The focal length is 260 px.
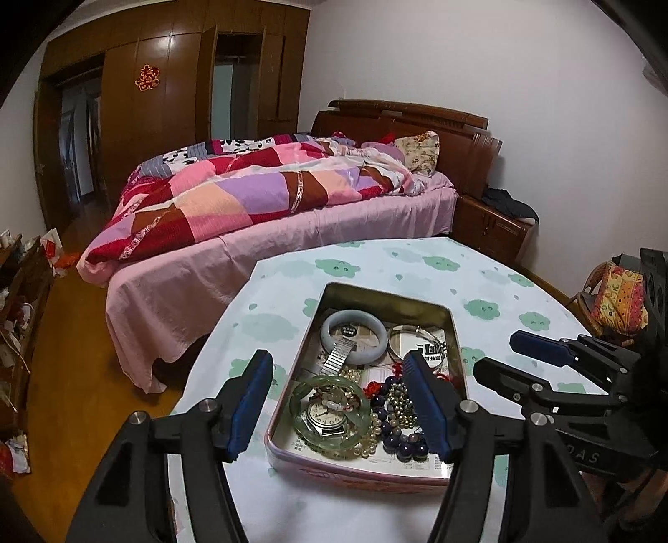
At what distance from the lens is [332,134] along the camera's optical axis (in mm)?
2266

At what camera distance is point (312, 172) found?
1.055 metres

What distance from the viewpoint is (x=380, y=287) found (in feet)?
1.197

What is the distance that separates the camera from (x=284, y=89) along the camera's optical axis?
2.594 meters

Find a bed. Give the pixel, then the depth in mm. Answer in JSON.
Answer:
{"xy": [292, 200], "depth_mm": 901}

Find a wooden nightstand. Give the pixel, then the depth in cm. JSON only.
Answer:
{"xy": [493, 225], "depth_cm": 138.3}

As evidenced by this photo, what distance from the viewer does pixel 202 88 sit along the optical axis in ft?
6.279

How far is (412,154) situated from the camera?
1587 millimetres

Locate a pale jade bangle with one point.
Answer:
(382, 336)

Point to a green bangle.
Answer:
(297, 411)

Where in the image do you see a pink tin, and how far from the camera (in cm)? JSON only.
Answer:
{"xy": [456, 346], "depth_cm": 23.5}

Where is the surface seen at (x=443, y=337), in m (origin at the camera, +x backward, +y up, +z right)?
(-0.276, -0.057, 0.122)

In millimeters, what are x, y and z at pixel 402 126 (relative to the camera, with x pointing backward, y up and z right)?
(-1770, 1332, 537)

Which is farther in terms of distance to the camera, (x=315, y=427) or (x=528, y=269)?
(x=528, y=269)

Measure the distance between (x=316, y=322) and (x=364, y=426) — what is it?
5.15 inches

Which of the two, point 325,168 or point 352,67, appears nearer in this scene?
point 325,168

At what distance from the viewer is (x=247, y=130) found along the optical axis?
2.731 m

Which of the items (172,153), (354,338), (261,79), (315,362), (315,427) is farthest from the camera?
(261,79)

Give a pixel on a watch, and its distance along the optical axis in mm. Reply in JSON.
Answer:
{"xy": [326, 415], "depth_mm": 193}

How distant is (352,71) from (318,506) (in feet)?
10.447

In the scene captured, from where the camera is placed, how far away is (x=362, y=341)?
28.4cm

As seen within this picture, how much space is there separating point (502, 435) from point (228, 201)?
87.4 centimetres

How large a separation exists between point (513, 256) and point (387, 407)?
157.0 cm
